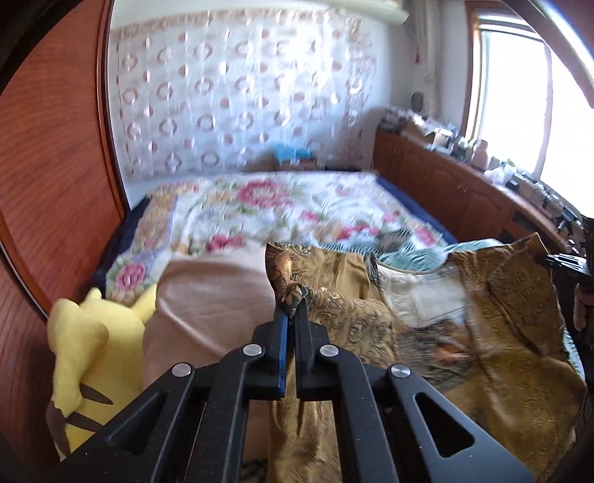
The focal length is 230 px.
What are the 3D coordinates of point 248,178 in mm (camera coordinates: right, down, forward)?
(-245, -400, 1238)

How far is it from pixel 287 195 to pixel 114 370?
991 millimetres

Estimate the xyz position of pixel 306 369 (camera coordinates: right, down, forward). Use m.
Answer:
(0.005, 0.041, 0.070)

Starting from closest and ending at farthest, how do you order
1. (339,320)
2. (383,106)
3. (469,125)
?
(339,320), (469,125), (383,106)

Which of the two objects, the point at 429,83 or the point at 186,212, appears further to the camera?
the point at 429,83

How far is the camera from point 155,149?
1.540 metres

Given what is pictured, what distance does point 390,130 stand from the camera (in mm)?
1790

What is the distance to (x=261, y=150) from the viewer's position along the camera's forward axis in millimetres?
1813

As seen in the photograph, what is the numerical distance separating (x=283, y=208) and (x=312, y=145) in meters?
1.191

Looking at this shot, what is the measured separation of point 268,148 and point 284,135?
0.180 meters

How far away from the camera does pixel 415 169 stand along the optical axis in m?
1.593

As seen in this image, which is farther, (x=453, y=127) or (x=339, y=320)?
(x=453, y=127)

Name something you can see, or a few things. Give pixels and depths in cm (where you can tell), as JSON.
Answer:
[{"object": "yellow plush toy", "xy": [88, 346]}, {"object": "wooden wardrobe", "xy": [55, 155]}, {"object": "gold patterned garment", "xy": [437, 308], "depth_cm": 24.6}, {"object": "tan pillow", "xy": [212, 298], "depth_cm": 21.7}]

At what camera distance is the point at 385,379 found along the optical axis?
0.064 m

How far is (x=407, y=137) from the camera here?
5.252ft

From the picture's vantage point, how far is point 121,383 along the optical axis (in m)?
0.255

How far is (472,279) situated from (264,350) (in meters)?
0.372
